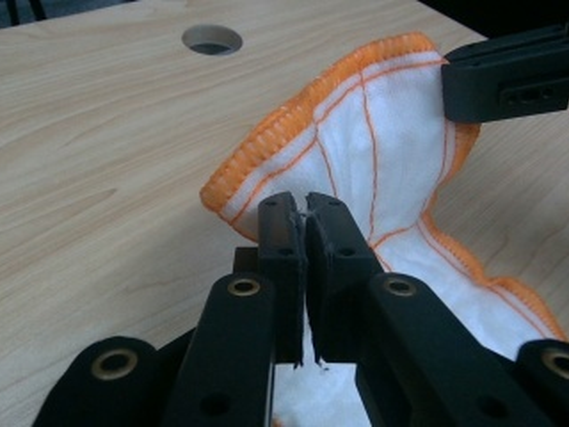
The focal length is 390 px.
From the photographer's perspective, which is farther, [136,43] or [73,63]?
[136,43]

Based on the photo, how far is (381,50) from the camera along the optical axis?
135 millimetres

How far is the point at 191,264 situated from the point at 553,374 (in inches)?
6.09

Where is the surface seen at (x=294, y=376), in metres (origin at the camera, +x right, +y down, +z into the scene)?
(0.004, 0.065, 0.155)

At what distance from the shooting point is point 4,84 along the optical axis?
9.61 inches

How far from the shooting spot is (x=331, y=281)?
0.254 ft

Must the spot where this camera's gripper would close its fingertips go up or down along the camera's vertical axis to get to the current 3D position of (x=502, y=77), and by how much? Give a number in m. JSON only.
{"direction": "up", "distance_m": 0.056}

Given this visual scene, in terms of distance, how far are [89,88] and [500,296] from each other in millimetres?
277

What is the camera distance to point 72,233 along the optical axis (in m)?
0.19

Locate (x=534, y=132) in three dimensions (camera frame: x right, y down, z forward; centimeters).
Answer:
(19.2, -6.2, 30.7)

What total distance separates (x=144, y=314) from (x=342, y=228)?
11.6 centimetres

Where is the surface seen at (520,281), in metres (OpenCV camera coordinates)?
(0.125, 0.036, 0.211)

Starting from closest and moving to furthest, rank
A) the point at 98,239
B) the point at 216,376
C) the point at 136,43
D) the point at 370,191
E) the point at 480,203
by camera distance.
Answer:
the point at 216,376 < the point at 370,191 < the point at 98,239 < the point at 480,203 < the point at 136,43

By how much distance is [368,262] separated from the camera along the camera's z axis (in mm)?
78

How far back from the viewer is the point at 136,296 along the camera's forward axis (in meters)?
0.17

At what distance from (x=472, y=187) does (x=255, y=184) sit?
19.3cm

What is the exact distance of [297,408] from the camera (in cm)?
14.5

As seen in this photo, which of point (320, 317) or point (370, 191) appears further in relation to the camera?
point (370, 191)

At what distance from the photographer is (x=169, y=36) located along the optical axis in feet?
1.02

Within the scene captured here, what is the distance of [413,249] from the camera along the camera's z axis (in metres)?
0.20

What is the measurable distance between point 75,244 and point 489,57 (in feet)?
0.64

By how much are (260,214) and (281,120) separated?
3.3 centimetres

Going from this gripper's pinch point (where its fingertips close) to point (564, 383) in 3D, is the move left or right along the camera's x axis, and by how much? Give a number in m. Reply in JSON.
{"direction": "right", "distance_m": 0.035}

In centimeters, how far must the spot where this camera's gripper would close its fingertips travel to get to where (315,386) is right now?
7.2

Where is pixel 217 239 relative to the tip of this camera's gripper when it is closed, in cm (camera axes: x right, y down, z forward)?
(-3.8, 0.6, 8.5)

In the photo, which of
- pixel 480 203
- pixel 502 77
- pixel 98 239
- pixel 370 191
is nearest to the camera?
pixel 502 77

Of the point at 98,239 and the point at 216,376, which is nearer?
the point at 216,376
